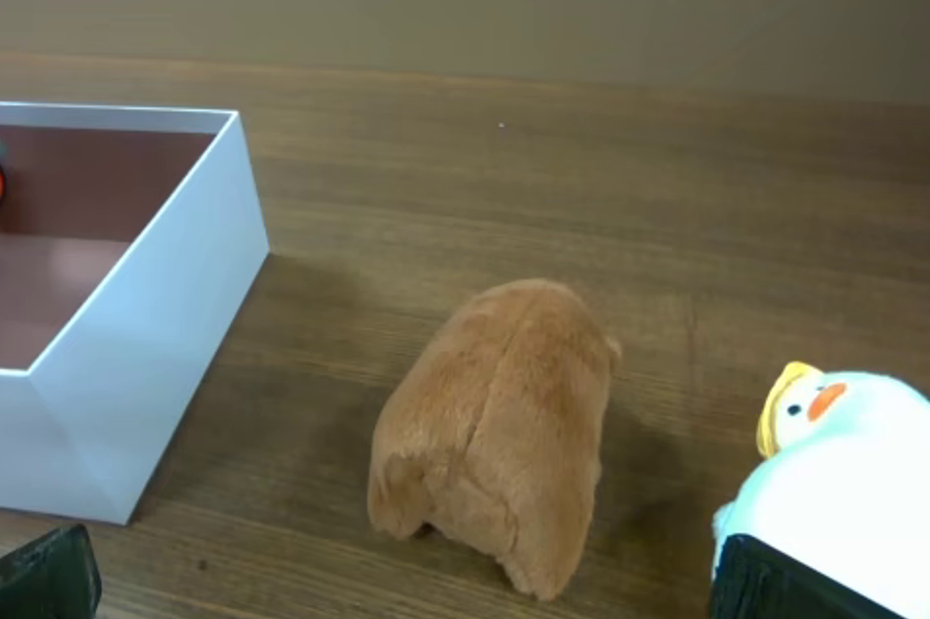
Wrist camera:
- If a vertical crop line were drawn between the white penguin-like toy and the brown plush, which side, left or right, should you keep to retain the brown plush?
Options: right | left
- left
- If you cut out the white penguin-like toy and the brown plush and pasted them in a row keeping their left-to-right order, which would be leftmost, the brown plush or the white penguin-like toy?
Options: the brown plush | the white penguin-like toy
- the brown plush
